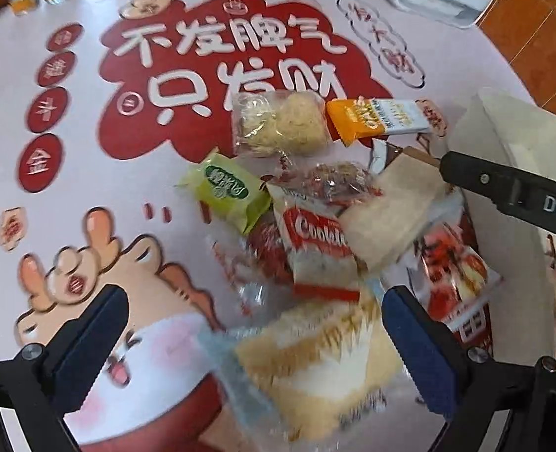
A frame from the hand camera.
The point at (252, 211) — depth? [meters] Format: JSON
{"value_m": 0.226}
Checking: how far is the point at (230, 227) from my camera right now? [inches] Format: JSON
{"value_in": 9.2}
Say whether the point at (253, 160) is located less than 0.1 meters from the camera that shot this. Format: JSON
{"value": false}
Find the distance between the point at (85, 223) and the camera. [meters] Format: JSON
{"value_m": 0.209}
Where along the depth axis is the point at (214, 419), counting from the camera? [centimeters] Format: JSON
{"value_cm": 18.5}
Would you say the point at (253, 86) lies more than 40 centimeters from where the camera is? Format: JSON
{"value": false}
